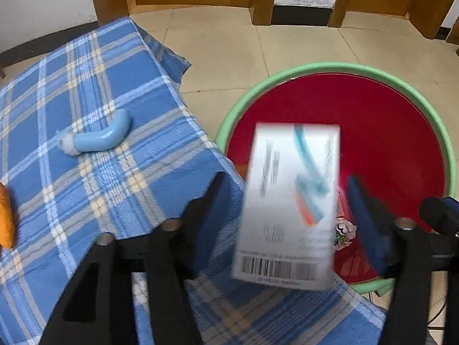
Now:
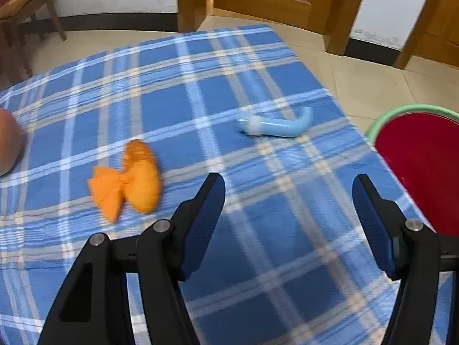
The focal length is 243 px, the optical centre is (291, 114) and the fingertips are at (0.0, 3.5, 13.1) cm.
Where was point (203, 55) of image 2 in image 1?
[57, 73]
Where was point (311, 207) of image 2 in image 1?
[123, 234]
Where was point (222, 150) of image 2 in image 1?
[53, 177]
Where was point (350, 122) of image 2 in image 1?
[183, 112]
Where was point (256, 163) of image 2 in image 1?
[77, 187]
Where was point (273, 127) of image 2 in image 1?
[86, 143]
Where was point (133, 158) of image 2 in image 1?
out of view
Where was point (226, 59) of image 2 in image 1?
[74, 70]
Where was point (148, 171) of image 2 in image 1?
out of view
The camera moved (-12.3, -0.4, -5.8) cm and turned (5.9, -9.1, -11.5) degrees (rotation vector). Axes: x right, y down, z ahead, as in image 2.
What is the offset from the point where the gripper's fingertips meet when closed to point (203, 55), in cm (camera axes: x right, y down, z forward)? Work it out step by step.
In image 1: (57, 73)
Lens distortion: too large to triangulate
Depth ≈ 28.9 cm
Right of the camera ≈ -11.1 cm
Down from the camera ≈ -7.4 cm
Offset = (right, down, depth) - fingertips = (-11.1, -7.4, 28.9) - (0.0, 3.5, 13.1) = (-11.1, -10.9, 15.8) cm
Is that point where the fingertips would close? no
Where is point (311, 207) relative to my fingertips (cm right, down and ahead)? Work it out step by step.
In image 1: (123, 234)
Lens distortion: too large to triangulate
Depth ≈ 18.5 cm
Right of the camera ≈ 1.7 cm
Down from the camera ≈ 7.4 cm
Offset = (right, down, depth) - fingertips = (1.7, 7.4, 18.5) - (0.0, 3.5, 13.1) = (1.7, 3.9, 5.4) cm
Is that point where the fingertips would close? no
